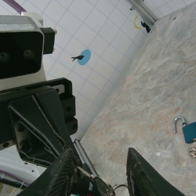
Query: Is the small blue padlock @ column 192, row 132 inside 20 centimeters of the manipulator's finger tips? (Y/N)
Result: N
